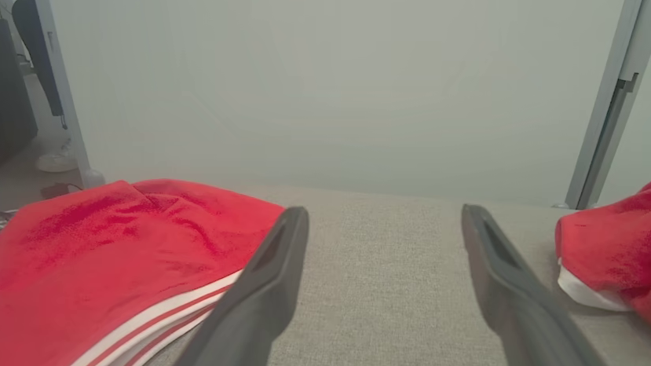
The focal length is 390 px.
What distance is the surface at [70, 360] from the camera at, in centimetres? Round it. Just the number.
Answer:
22
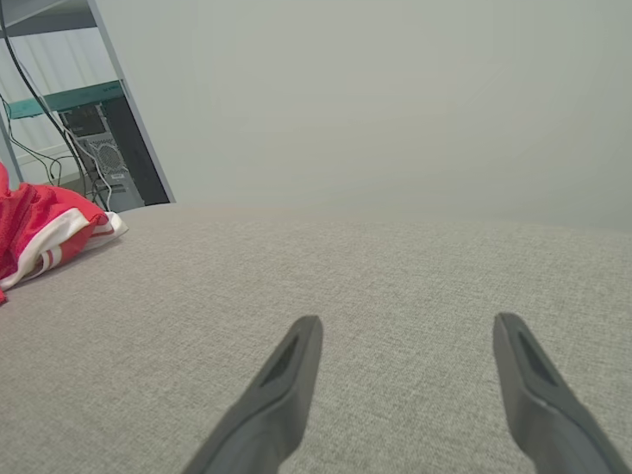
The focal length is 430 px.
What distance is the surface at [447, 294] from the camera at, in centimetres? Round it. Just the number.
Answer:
21
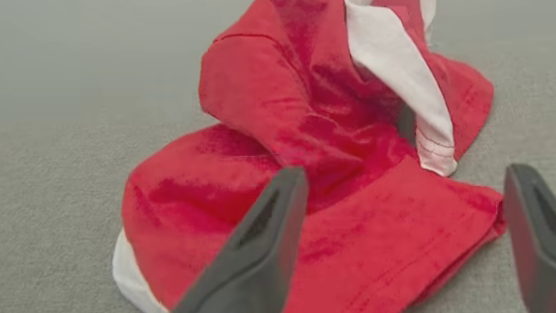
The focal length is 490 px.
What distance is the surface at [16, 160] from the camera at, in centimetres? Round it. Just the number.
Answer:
41
